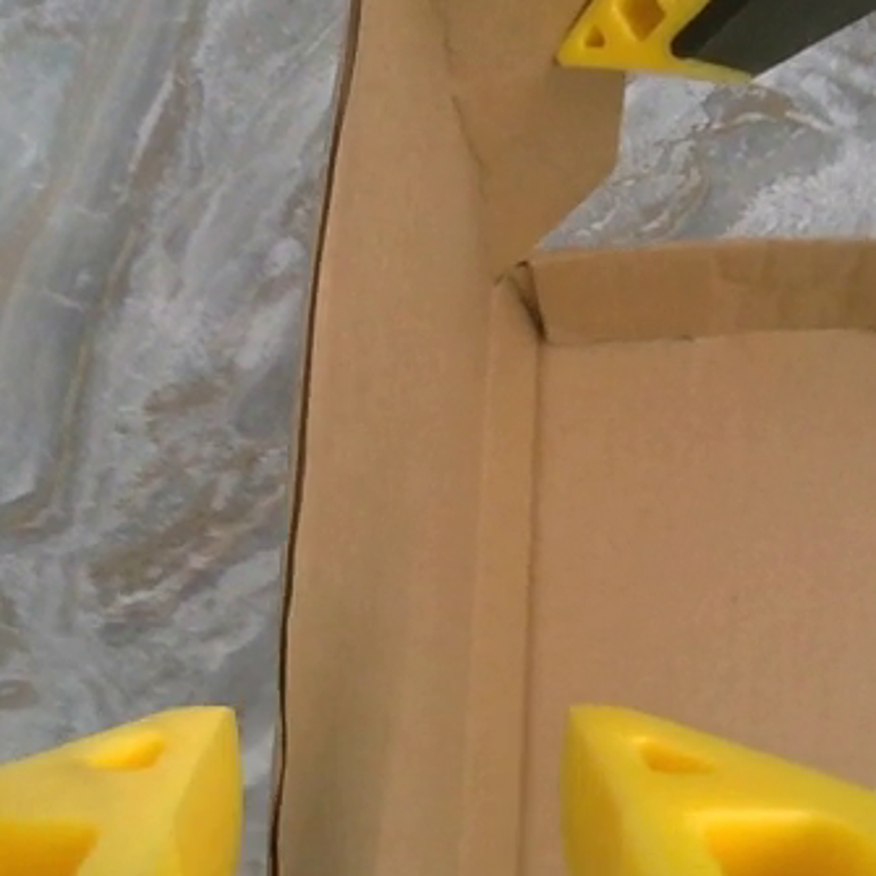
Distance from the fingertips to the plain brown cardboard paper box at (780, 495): 27 cm.
